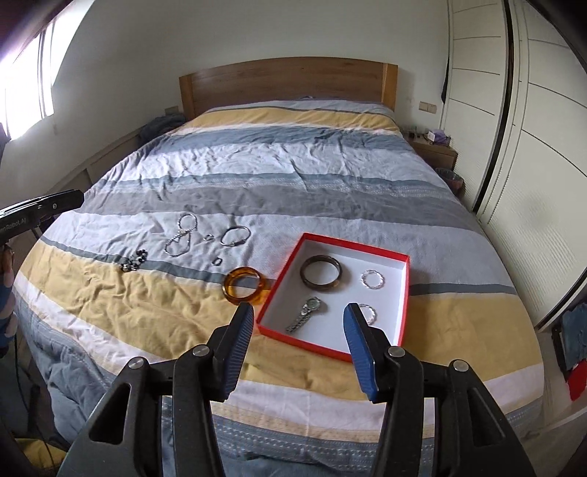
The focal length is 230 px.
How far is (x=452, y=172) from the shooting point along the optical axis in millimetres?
1381

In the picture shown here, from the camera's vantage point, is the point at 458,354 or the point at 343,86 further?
the point at 343,86

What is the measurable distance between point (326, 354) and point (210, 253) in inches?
12.17

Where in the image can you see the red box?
(406, 283)

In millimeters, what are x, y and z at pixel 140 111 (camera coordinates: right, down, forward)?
(-1517, -1328, 1466)

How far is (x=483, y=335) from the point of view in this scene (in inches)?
10.79

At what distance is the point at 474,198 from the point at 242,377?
1.667 m

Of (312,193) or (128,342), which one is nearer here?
(128,342)

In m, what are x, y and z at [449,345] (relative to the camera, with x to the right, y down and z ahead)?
(0.239, 0.151, 0.276)

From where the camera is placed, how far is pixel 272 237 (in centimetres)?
47.3

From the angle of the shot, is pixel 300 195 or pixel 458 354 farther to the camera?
pixel 300 195

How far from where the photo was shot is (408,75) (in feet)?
4.198

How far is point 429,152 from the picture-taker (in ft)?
4.542

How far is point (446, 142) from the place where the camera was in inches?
55.43

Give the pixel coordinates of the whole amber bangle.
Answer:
(245,285)

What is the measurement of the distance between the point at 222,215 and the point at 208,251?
0.123 meters

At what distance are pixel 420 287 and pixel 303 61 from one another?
5.908 ft

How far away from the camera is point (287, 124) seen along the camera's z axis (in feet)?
3.974

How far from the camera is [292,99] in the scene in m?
1.517

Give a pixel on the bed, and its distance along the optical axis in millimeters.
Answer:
(257, 161), 802 millimeters
